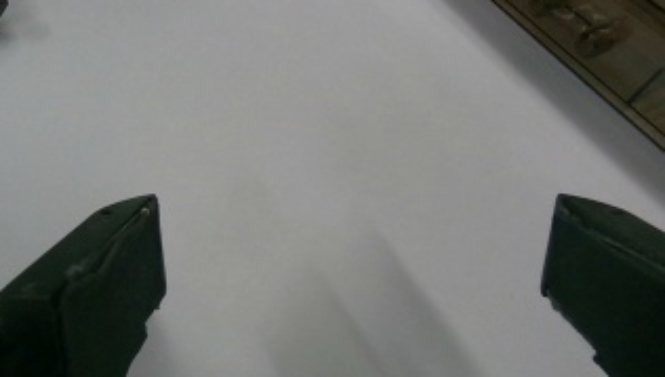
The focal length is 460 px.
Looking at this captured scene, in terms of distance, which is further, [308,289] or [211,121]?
[211,121]

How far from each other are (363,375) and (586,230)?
75 mm

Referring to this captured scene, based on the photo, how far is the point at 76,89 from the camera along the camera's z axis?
6.73 inches

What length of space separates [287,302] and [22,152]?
0.354 feet

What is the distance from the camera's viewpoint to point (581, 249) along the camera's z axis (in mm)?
84

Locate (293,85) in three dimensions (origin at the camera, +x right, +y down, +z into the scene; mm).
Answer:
(-16, -41, 180)

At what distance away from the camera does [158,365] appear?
0.125 m

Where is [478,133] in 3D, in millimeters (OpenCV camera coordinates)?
(55, -21, 176)

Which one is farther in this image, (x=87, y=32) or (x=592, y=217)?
(x=87, y=32)

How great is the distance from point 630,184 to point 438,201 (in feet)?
0.238

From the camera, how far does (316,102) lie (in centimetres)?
17.7

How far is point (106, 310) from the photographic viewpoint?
0.230ft

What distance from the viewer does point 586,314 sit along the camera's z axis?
0.084 meters

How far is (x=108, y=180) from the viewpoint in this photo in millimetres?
153

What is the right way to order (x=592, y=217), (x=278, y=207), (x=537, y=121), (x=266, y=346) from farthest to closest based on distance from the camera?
(x=537, y=121)
(x=278, y=207)
(x=266, y=346)
(x=592, y=217)

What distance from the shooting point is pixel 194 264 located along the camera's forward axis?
0.464 ft

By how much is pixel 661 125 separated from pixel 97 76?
0.215 metres
